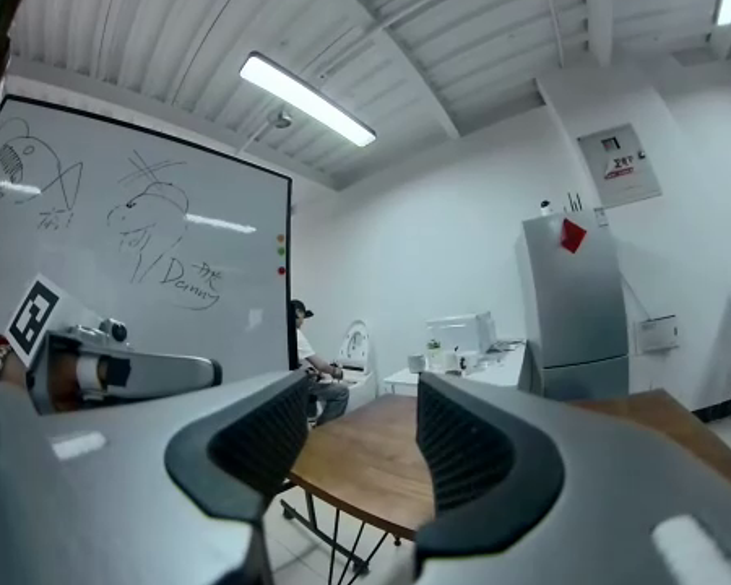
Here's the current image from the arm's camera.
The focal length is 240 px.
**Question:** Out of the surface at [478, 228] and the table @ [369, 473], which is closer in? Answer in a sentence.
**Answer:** Comparing the surface at [478, 228] and the table @ [369, 473], the smaller distance from the camera belongs to the table @ [369, 473].

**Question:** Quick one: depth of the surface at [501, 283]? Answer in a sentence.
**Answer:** In this image, the depth of the surface at [501, 283] is roughly 6.1 feet.

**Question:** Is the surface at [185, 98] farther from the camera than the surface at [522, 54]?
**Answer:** yes

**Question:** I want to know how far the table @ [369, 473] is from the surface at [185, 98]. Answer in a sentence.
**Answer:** The distance separating the table @ [369, 473] and the surface at [185, 98] is roughly 9.2 feet.

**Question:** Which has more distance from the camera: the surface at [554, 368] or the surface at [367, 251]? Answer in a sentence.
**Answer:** Of the surface at [367, 251] and the surface at [554, 368], the more distant from the viewpoint is the surface at [367, 251].

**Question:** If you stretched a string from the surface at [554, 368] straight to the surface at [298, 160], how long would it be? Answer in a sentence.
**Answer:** The distance separating the surface at [554, 368] and the surface at [298, 160] is roughly 10.4 feet.

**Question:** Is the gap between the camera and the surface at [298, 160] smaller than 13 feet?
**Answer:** yes

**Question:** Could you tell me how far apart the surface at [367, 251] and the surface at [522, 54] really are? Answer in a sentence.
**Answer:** A straight line from the surface at [367, 251] to the surface at [522, 54] would be 8.1 feet long.

